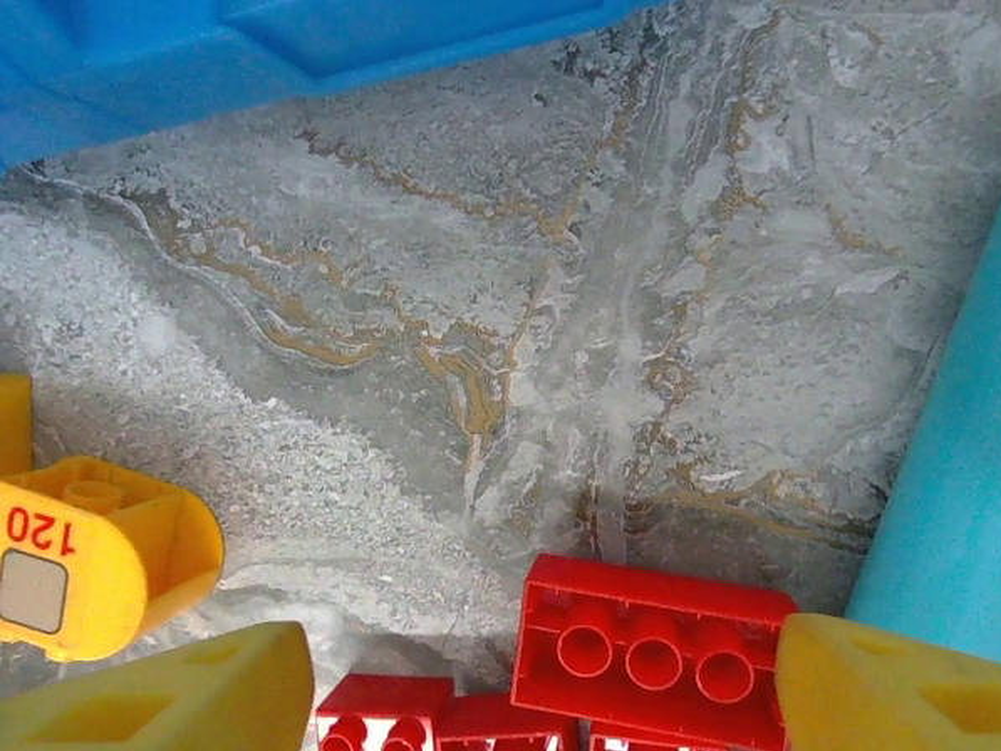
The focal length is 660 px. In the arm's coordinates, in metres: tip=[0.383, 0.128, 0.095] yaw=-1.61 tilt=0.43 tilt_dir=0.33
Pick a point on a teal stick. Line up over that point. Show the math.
Teal stick: pixel (990, 453)
Where the gripper would land: (592, 525)
Gap right in the image ≈ 0.082 m
Gap up in the image ≈ 0.022 m
Image right, in the arm's axes = (cos(yaw), sin(yaw)) = (cos(-1.61), sin(-1.61)) = (-0.039, -0.999)
Image up, in the arm's axes = (-sin(yaw), cos(yaw)) = (0.999, -0.039)
Move = gap right · image right + gap up · image up = 0.082 · (-0.039, -0.999) + 0.022 · (0.999, -0.039) = (0.019, -0.083) m
Target = tip + move = (0.383, 0.128) + (0.019, -0.083) = (0.402, 0.045) m
Distance to move = √(0.019² + (-0.083)²) = 0.085 m
Already lined up (within 0.02 m)? 0.085 ≥ 0.02, so no
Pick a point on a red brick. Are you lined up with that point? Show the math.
Red brick: pixel (654, 649)
Where the gripper would land: (592, 525)
Gap right in the image ≈ 0.015 m
Gap up in the image ≈ -0.024 m
Image right, in the arm's axes = (cos(yaw), sin(yaw)) = (cos(-1.61), sin(-1.61)) = (-0.039, -0.999)
Image up, in the arm's axes = (-sin(yaw), cos(yaw)) = (0.999, -0.039)
Move = gap right · image right + gap up · image up = 0.015 · (-0.039, -0.999) + (-0.024) · (0.999, -0.039) = (-0.025, -0.014) m
Target = tip + move = (0.383, 0.128) + (-0.025, -0.014) = (0.358, 0.114) m
Distance to move = √((-0.025)² + (-0.014)²) = 0.029 m
Lined up (within 0.02 m)? 0.029 ≥ 0.02, so no
